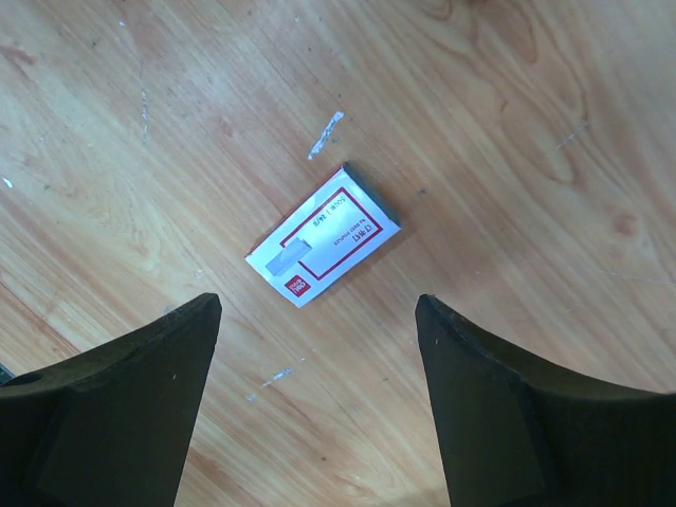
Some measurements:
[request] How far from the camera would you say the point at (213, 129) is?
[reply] About 19.4 centimetres.
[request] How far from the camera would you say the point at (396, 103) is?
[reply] About 17.4 centimetres.
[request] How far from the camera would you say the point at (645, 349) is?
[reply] About 19.8 centimetres.
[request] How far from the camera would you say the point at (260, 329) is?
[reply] About 23.8 centimetres.
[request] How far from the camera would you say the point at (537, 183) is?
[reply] About 17.6 centimetres.
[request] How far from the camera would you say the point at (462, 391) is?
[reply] About 10.0 centimetres.
